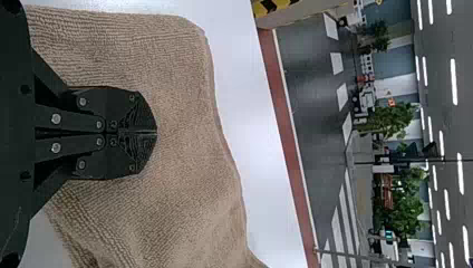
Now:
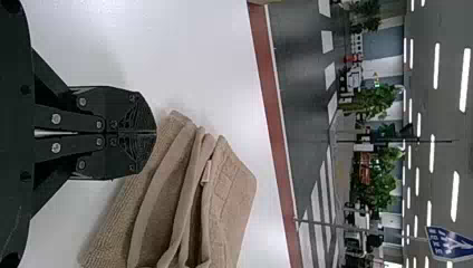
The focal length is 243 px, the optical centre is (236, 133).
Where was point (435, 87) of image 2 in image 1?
[455, 103]
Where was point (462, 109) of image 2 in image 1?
out of view
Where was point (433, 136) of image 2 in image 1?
[459, 155]
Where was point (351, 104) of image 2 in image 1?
[367, 124]
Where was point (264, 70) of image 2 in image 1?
[275, 93]
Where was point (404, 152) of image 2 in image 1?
[428, 172]
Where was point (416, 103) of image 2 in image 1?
[436, 120]
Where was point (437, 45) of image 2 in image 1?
[452, 61]
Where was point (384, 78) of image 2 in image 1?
[398, 97]
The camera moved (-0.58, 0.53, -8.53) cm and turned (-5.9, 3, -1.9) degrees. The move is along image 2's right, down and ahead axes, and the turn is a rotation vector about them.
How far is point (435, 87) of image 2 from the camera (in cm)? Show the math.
In image 1: (455, 103)
Lens distortion: small
With the camera's turn undone = (455, 103) rotated by (5.9, -3, 1.9) degrees = (437, 86)
Shift in x = 437 - 435 = 2 px, too small to triangulate
Depth ≈ 692.8 cm
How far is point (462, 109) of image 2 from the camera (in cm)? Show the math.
In image 1: out of view, so can't triangulate
Depth ≈ 499.8 cm
